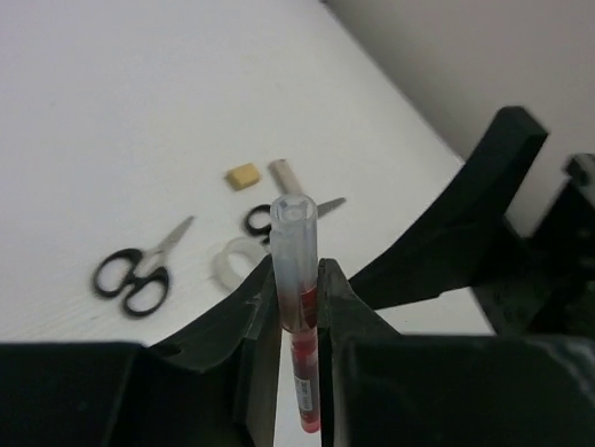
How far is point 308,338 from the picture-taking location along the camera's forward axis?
143 millimetres

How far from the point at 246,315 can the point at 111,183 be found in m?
0.357

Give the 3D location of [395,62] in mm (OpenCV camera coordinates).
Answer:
(198, -325, 888)

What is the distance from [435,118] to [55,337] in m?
0.768

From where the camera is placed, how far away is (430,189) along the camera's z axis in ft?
2.216

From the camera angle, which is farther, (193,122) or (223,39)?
(223,39)

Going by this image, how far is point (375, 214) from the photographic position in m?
0.576

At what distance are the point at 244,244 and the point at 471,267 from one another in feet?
0.876

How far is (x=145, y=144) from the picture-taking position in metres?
0.452

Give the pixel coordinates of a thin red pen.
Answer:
[306, 377]

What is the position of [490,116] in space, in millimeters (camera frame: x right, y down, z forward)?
(357, -198, 807)

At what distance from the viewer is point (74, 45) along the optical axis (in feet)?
1.561

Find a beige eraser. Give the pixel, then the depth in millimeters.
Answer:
[244,175], 481 millimeters

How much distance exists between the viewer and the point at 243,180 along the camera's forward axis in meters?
0.478

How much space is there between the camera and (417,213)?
624 mm

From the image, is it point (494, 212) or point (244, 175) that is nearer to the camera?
point (494, 212)

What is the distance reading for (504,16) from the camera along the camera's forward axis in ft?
2.398

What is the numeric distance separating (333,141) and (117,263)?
0.345m

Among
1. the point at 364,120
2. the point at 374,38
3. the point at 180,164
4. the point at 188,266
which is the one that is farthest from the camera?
the point at 374,38

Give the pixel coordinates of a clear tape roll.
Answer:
(233,263)
